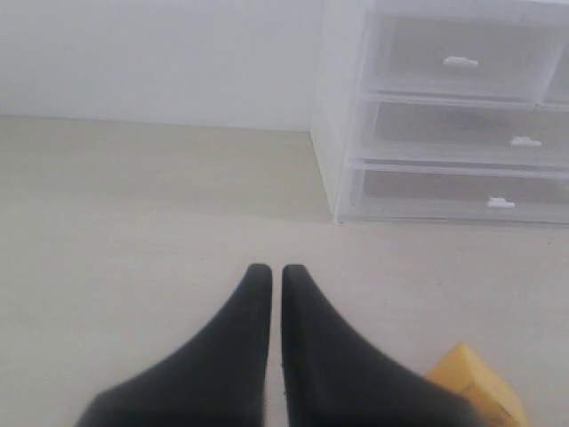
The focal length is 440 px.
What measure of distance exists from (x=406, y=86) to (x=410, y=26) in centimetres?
5.6

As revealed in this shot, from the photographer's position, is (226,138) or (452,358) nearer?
(452,358)

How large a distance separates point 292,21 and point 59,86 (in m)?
0.347

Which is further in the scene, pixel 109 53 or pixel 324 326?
pixel 109 53

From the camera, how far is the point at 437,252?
1.516 ft

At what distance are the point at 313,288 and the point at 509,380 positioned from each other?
310 millimetres

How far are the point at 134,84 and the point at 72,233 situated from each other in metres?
0.277

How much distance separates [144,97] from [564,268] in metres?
0.573

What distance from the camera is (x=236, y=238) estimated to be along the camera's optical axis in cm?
45.3

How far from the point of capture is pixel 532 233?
0.506 meters

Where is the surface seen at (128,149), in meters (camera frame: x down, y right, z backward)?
(-0.060, -0.212, -0.605)

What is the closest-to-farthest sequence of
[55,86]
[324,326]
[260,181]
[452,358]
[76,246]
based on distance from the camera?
1. [324,326]
2. [452,358]
3. [76,246]
4. [260,181]
5. [55,86]

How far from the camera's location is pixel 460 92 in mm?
429

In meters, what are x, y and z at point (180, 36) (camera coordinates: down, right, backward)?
(-0.214, -0.139, -0.601)

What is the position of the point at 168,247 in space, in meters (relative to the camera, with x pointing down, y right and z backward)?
(0.053, -0.113, -0.433)

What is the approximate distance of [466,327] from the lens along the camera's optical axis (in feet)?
1.235

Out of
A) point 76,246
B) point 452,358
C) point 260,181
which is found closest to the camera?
point 452,358

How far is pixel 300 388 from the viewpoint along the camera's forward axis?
0.067m

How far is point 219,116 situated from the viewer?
2.193ft

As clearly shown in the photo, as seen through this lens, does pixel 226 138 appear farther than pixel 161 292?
Yes

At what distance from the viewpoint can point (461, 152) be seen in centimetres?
47.0

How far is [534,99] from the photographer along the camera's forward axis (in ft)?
1.420

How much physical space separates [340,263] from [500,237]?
0.649 feet
